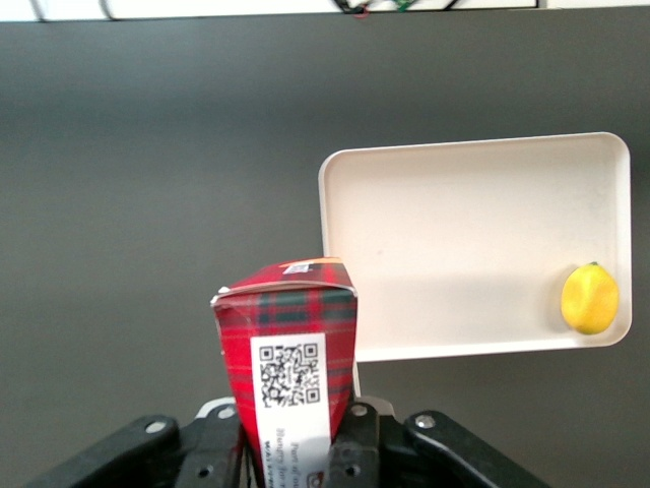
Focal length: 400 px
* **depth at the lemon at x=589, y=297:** 0.46 meters
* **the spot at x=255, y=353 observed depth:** 0.10 meters
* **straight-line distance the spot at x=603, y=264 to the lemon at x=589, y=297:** 0.06 meters
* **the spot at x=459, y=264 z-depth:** 0.49 meters
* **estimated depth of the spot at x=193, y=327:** 0.50 meters
